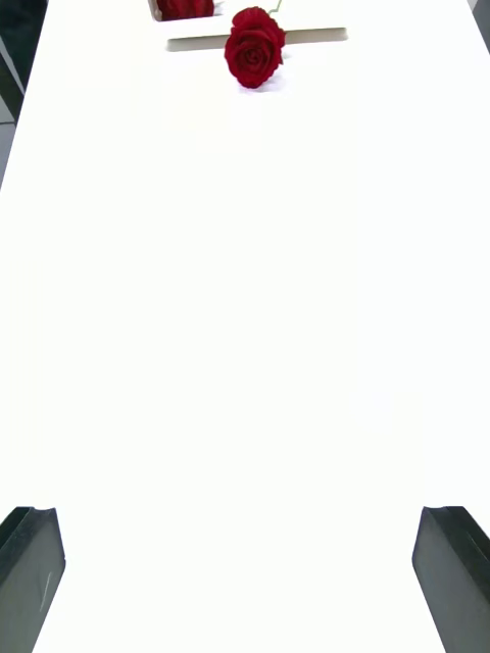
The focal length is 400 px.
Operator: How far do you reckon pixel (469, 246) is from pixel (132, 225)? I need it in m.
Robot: 0.420
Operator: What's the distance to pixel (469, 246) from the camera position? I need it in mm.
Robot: 485
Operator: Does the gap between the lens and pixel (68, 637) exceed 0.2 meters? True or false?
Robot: true
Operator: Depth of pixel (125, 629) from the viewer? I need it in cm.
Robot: 34.5
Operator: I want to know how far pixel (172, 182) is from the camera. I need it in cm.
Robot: 54.2
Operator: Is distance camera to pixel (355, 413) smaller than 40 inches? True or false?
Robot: true
